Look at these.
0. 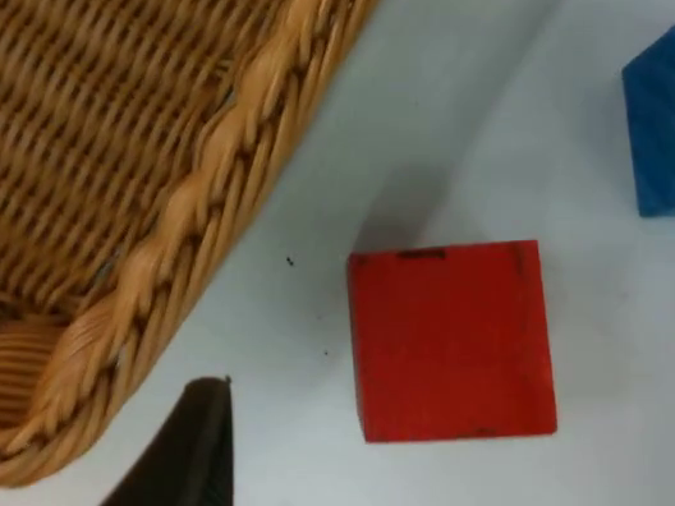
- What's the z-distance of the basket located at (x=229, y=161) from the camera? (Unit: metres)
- It's about 0.192 metres away.
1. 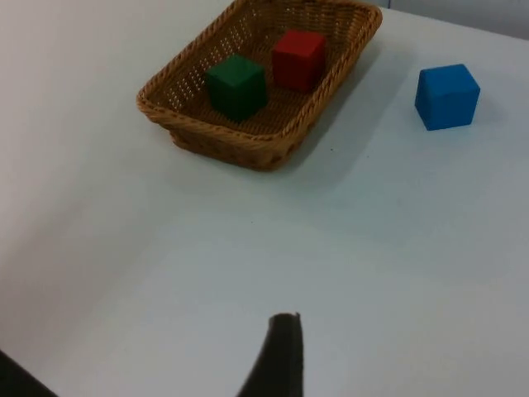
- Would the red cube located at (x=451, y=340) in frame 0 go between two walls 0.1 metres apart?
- yes
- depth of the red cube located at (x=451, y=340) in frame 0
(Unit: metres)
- The red cube located at (x=451, y=340) in frame 0 sits about 0.198 metres away.
